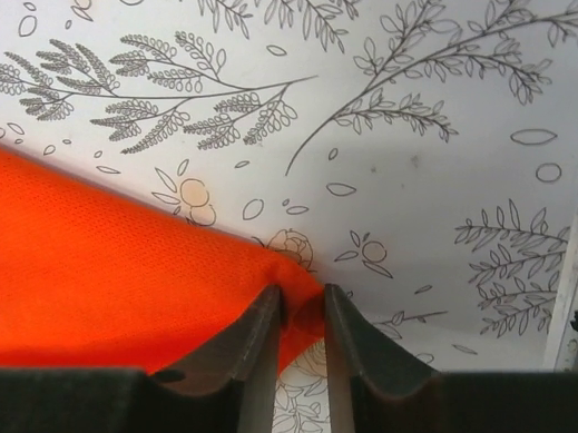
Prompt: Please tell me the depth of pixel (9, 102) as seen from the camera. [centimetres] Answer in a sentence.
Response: Relative to the camera, pixel (9, 102) sits at a depth of 15.9 cm.

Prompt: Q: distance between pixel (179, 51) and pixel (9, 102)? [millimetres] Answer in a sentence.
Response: A straight line from pixel (179, 51) to pixel (9, 102) would be 70 mm long.

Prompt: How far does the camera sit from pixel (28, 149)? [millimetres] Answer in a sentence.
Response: From the viewpoint of this photo, pixel (28, 149) is 164 mm away.

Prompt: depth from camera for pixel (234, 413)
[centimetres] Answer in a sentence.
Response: From the lens, pixel (234, 413) is about 5.7 cm away.

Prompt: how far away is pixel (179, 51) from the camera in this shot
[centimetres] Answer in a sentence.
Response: Pixel (179, 51) appears at a camera distance of 13.6 cm.

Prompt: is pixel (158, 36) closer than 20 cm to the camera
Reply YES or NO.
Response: YES

